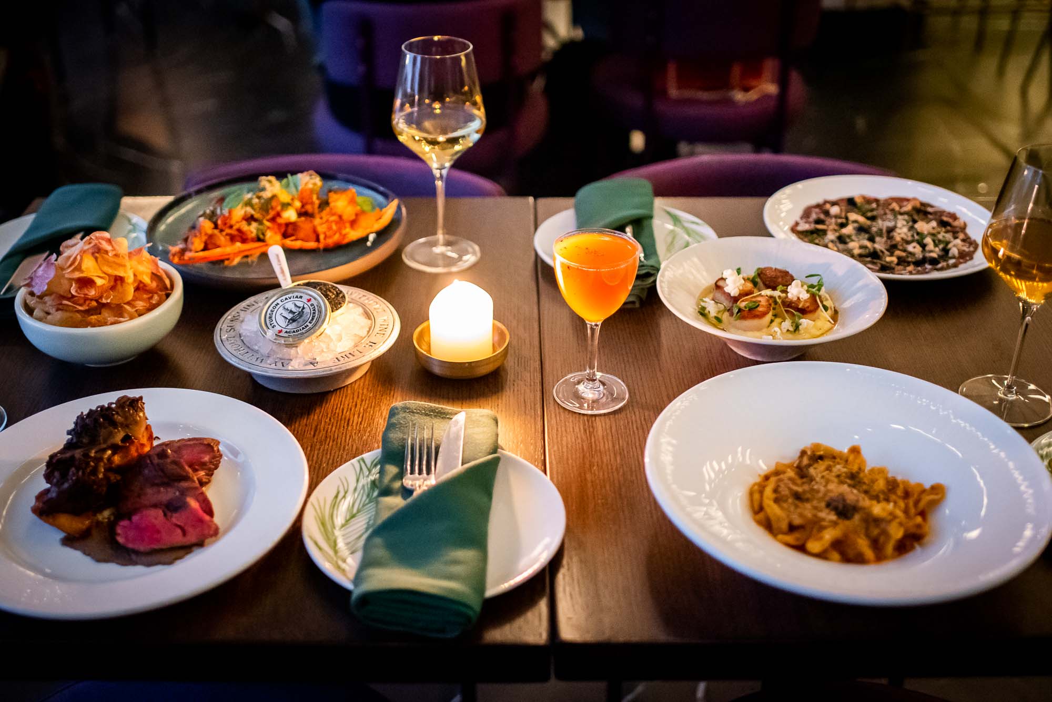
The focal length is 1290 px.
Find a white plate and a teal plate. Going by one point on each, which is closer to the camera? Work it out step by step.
White plate: at (509, 521), depth ≈ 96.4 cm
Teal plate: at (296, 261), depth ≈ 129.7 cm
Comparison: 96.4 < 129.7
Answer: white plate
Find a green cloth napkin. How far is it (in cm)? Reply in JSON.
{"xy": [428, 533], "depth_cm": 93.1}
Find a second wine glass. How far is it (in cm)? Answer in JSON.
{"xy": [437, 132], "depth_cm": 129.0}
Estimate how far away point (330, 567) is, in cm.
93.1
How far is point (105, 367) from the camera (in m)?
1.158
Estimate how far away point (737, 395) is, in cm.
105.8
